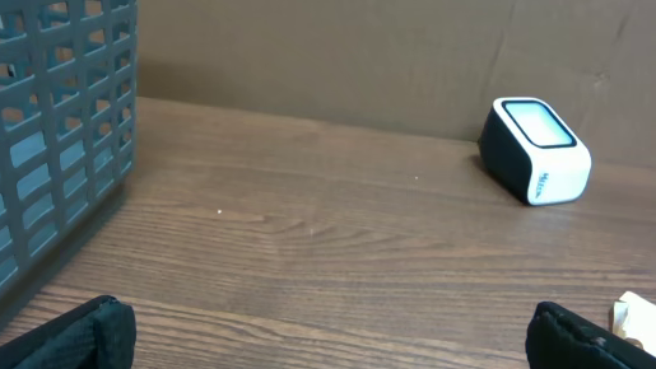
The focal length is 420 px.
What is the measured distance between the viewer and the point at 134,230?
36.6cm

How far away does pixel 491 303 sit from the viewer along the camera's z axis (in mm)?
339

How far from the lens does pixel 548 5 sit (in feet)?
1.696

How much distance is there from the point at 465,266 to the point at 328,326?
14.6cm

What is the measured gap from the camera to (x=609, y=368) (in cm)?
7.0

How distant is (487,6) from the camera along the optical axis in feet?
1.726

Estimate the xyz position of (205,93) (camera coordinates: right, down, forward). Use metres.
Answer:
(-0.190, -0.141, 0.638)

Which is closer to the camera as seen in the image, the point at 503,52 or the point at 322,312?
the point at 322,312

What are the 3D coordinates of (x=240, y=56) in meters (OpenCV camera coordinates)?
(-0.129, -0.188, 0.602)

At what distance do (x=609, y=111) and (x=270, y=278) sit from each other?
1.753 feet

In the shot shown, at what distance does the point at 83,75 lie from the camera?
0.277 metres

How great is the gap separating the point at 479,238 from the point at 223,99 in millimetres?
428

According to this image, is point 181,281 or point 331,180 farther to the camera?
point 331,180

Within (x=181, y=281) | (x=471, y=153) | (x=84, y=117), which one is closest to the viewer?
(x=84, y=117)

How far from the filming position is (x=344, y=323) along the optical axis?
1.002ft

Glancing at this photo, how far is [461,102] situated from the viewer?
59.5 cm

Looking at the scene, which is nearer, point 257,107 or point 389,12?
point 389,12

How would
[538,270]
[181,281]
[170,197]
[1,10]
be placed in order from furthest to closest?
[170,197] > [538,270] > [181,281] > [1,10]

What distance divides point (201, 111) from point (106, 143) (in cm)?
28.8

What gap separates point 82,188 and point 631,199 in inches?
23.73

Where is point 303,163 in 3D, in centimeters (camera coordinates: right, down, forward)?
(-2.9, -2.6, 50.4)

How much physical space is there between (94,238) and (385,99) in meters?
0.418

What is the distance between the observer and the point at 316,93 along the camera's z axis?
61.5 cm
